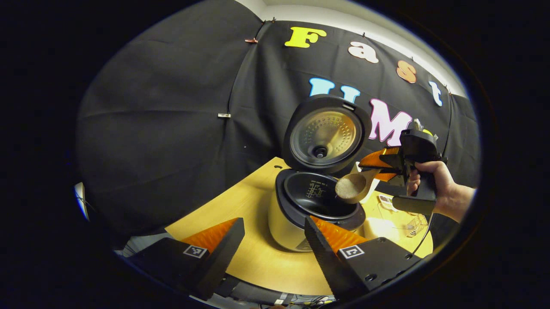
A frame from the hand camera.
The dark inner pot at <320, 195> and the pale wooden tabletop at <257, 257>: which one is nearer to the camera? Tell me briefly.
The pale wooden tabletop is closest.

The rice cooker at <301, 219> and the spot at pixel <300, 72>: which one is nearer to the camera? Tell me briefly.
The rice cooker at <301, 219> is closest.

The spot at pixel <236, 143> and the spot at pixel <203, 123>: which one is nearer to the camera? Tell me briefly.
The spot at pixel <203, 123> is closest.

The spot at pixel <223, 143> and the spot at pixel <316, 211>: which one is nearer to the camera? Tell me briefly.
The spot at pixel <316, 211> is closest.

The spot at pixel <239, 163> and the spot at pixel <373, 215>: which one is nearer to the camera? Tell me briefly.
The spot at pixel <373, 215> is closest.

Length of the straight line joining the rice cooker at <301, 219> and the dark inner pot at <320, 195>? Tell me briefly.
They're about 0.222 meters apart.

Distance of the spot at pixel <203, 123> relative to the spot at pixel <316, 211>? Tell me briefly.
About 0.780 meters apart.

